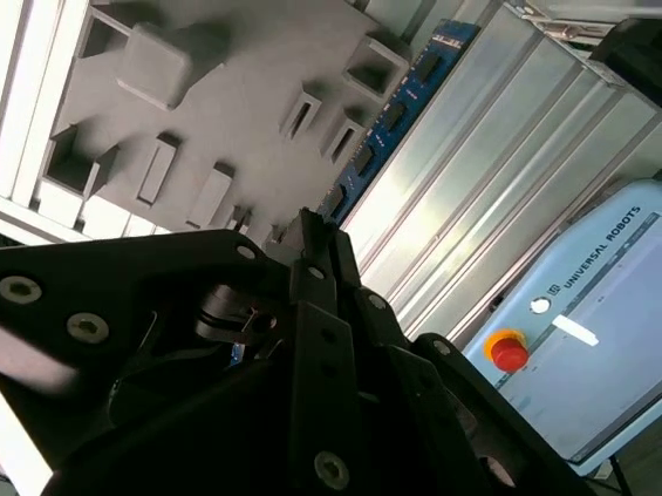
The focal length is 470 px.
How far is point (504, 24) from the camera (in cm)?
31.5
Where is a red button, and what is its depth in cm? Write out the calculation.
Location: (510, 354)
Opposite edges: (492, 354), (527, 354)
Size in pixels = 527 − 492 = 35 px
True size ≈ 2.8 cm
Depth = focal length × true size / size in pixels = 470 × 2.8 / 35 = 37.6 cm
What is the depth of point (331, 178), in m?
0.370
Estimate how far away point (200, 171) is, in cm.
36.8
